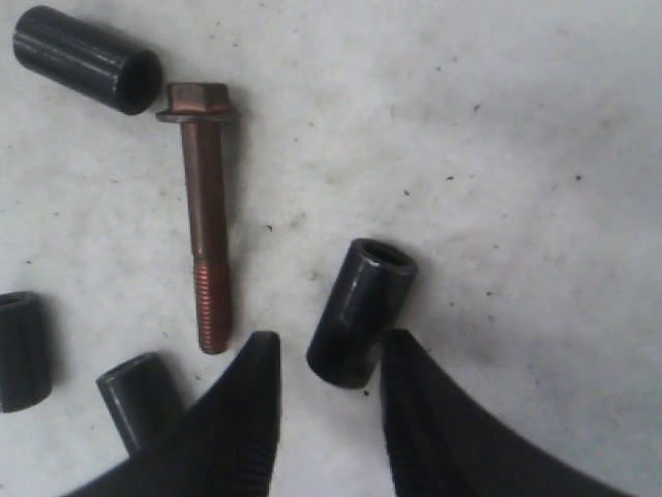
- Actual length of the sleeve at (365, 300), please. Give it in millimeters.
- Probably 37 millimeters.
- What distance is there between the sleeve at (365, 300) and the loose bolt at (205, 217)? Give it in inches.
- I'd say 1.8 inches.
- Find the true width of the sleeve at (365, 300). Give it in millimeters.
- About 17 millimeters across.
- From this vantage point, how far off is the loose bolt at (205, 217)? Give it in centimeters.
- 13.1 centimeters, roughly.
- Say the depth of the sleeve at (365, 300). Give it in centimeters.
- Roughly 12.0 centimeters from the viewpoint.
